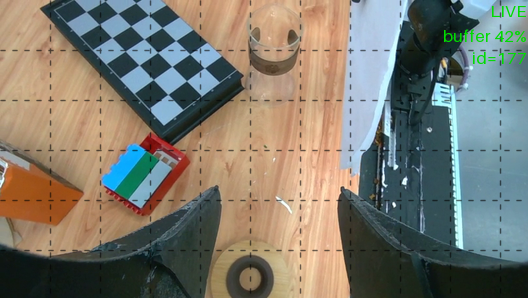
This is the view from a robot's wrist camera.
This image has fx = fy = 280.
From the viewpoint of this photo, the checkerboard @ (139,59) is 442 millimeters away.
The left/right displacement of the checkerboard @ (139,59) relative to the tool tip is 223 millimeters to the left.
